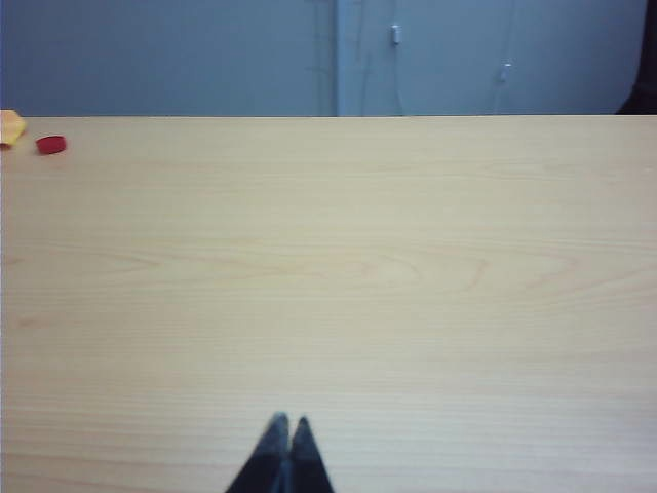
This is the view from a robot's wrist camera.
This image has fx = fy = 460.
depth from camera for the point at column 190, row 35
Answer in cm. Just the number.
168.1
Where in the image do you see a small red cap, and how far from the camera (in cm)? (Use skip if it's out of view.)
column 51, row 144, 57.7 centimetres
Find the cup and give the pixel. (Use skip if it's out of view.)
skip
What depth would a depth sensor at the camera report for the point at column 593, row 60, in cm? Just the number.
170.9
